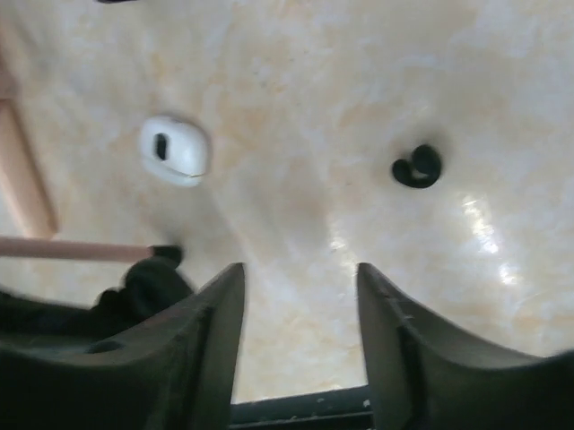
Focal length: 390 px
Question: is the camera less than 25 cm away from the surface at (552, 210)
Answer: yes

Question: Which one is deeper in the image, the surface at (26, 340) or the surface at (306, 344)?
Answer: the surface at (306, 344)

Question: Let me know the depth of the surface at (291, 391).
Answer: 32.8 cm

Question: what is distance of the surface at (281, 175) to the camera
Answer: 25.9 cm

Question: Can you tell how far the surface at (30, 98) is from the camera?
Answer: 36.1 cm

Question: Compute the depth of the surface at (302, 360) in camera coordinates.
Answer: 30.9 cm

